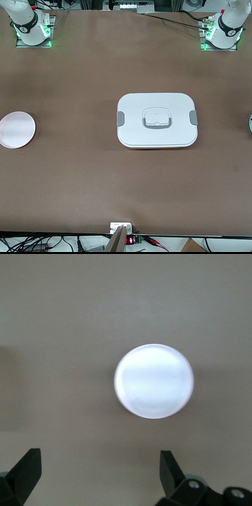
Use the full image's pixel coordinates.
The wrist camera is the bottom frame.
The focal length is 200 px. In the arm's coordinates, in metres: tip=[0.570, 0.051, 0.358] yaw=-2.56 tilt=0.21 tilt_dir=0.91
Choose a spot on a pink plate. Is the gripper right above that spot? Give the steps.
Pink plate: at (154, 381)
Spot straight below the gripper: (138, 378)
Gap right in the picture ≈ 0.040 m
Gap up in the picture ≈ -0.006 m
Picture right, in the arm's axes = (cos(yaw), sin(yaw)) = (cos(-2.56), sin(-2.56)) = (-0.836, -0.549)
Picture up, in the arm's axes = (-sin(yaw), cos(yaw)) = (0.549, -0.836)
Move = gap right · picture right + gap up · picture up = 0.040 · (-0.836, -0.549) + (-0.006) · (0.549, -0.836) = (-0.037, -0.017) m
Goal = tip + move = (0.570, 0.051) + (-0.037, -0.017) = (0.533, 0.034) m
Length of the move = √((-0.037)² + (-0.017)²) = 0.041 m
Lined up (within 0.02 m)? 0.041 ≥ 0.02, so no
